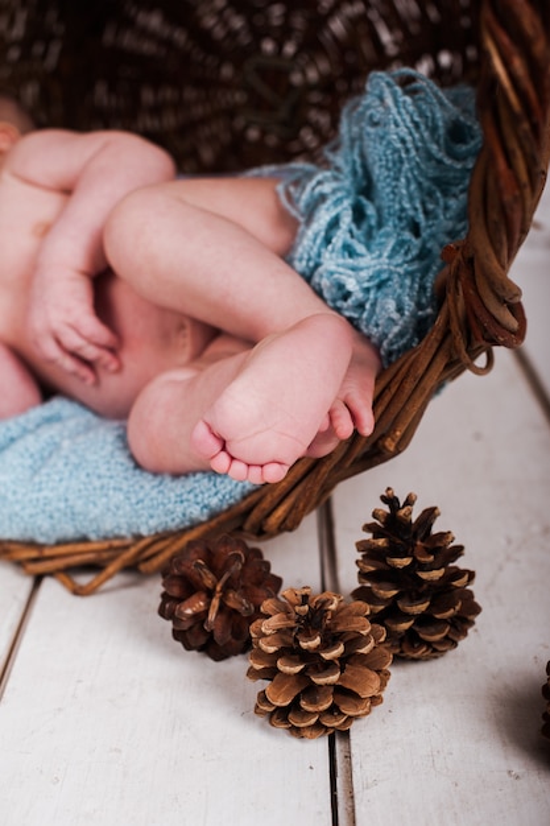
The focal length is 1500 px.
**Do you know how wide the pine cone located at (414,581) is? Use cm. Roughly is fine.**
5 cm

**I want to know how far the pine cone located at (414,581) is from the camera. Use cm. Roughly is fine.**
60 cm

**Let me know the length of the pine cone located at (414,581). Use cm. Roughly is fine.**
7 cm

